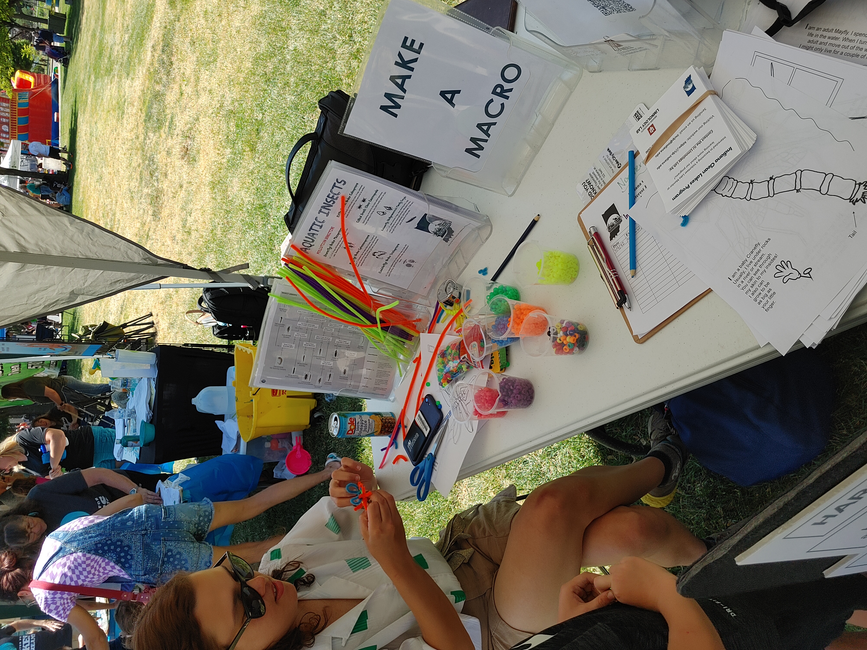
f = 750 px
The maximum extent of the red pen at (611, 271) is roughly 0.147 m.
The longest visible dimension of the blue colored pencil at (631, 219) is 0.196 m.
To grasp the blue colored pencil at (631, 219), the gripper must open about 0.008 m.
